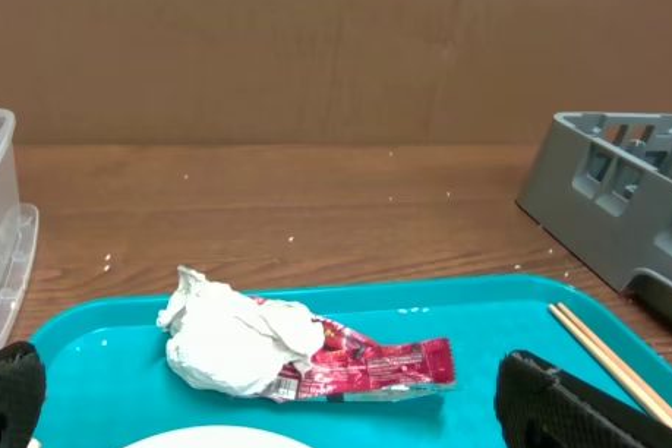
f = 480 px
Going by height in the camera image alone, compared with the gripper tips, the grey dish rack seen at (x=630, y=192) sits higher.
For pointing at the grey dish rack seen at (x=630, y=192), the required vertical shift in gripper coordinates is down.
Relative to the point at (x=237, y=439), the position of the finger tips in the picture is higher.
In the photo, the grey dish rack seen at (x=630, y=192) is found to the right of the gripper.
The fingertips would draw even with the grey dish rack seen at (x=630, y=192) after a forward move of 29.9 cm.
